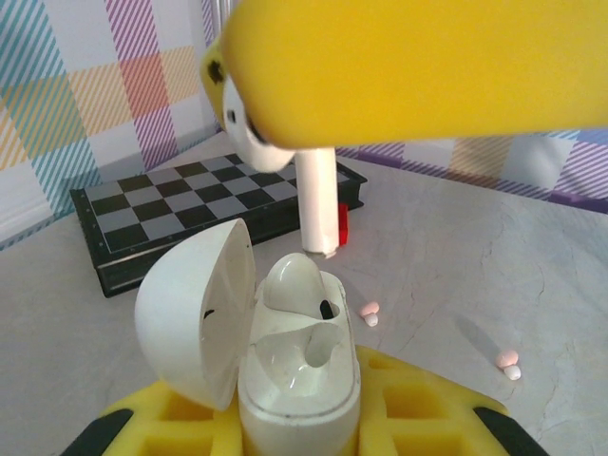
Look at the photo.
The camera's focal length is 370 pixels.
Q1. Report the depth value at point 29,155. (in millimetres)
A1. Around 470 mm.

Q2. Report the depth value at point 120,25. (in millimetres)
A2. Around 541 mm.

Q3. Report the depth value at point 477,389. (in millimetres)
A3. Around 310 mm.

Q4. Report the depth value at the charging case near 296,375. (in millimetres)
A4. Around 59 mm.

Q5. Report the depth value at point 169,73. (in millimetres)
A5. Around 652 mm.

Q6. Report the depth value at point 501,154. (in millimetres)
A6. Around 646 mm.

